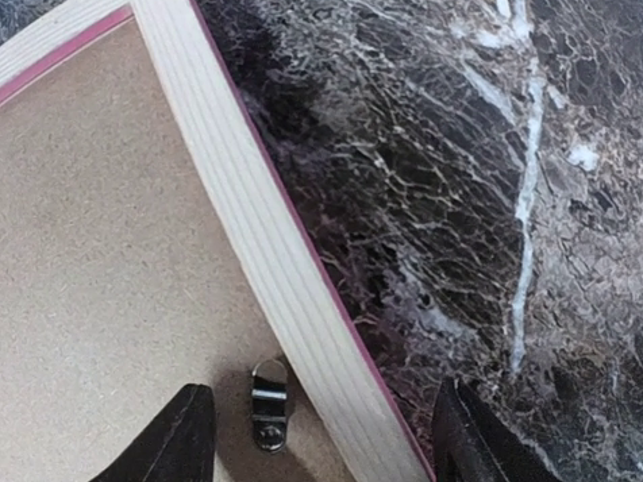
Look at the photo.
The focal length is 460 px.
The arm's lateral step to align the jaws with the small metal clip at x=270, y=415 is 1.3 centimeters to the left.
